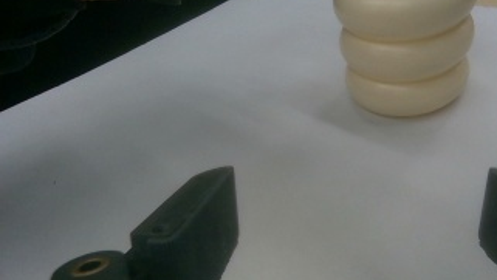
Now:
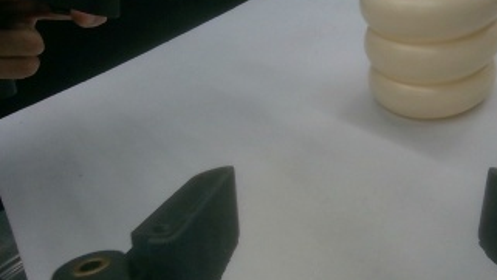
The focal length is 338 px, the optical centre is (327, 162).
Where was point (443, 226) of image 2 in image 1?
[419, 221]
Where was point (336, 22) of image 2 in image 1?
[315, 22]
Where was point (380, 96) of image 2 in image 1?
[357, 95]
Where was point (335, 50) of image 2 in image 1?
[314, 50]
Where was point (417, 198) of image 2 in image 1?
[394, 195]
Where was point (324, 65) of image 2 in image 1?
[303, 65]
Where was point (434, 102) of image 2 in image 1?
[409, 100]
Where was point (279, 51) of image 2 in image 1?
[258, 52]
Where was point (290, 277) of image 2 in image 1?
[269, 277]
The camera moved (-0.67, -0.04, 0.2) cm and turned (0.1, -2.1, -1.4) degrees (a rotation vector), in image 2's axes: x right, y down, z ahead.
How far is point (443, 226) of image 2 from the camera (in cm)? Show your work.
In image 1: (419, 221)
Lens distortion: small
Corrected for the turn = (419, 221) rotated by (-0.1, 2.1, 1.4) degrees = (431, 225)
Shift in x = 431 - 443 = -12 px
Pixels from centre = 431 - 327 = 104 px
Depth = (focal length * move right - pixels from centre * move ahead) / shift = (338 * (-0.67) - 104 * 0.2) / (-12) = (-226.46 - 20.8) / (-12) = -247.26 / (-12) = 20.6 cm
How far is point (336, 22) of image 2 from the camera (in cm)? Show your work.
In image 1: (315, 22)
Lens distortion: small
Corrected for the turn = (315, 22) rotated by (-0.1, 2.1, 1.4) degrees = (331, 23)
Shift in x = 331 - 336 = -5 px, too small to triangulate
Estimated depth: about 43.2 cm
